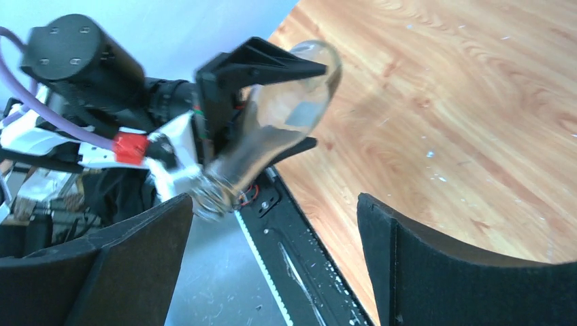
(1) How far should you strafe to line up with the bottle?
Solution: 0.5 cm to the right
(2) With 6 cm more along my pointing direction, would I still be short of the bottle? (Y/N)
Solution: Y
